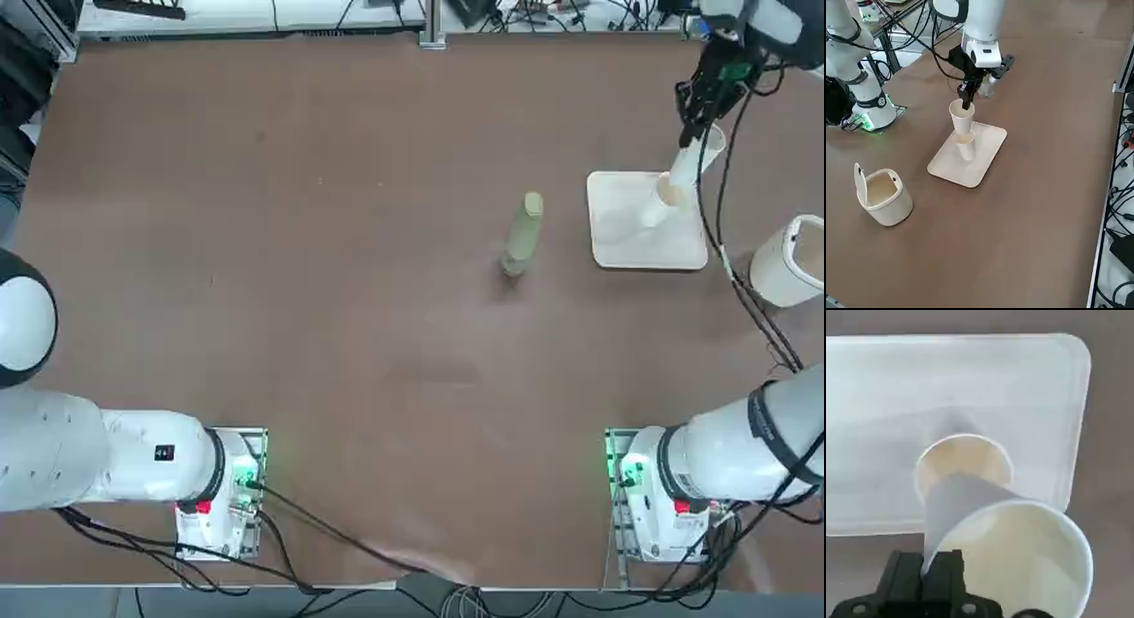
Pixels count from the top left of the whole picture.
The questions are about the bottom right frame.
Find which of point [1125, 436] and point [890, 356] lies farther from the camera.
point [1125, 436]
Estimate depth: point [889, 338]. (in cm) Roughly is fine. Number only.
32
Quick one: depth of point [1090, 530]? (in cm) Roughly is fine. Number only.
45
Looking at this photo, what's the depth of point [867, 441]? (in cm) Roughly is fine. Number only.
36
